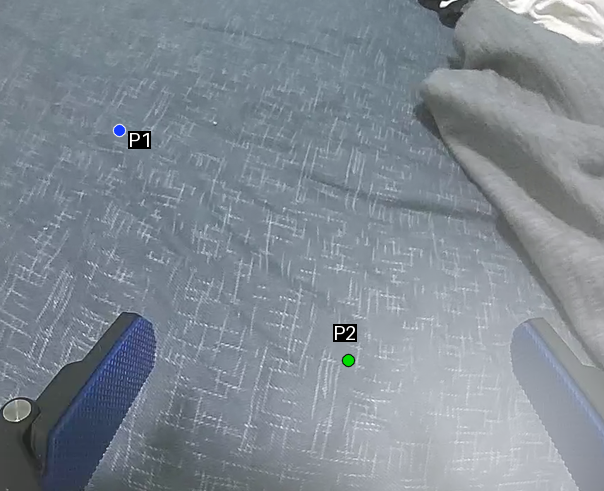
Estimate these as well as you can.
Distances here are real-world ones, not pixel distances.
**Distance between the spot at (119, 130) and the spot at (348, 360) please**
~19.7 cm

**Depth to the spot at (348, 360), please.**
Around 21.3 cm.

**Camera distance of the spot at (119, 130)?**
Its depth is about 25.9 cm.

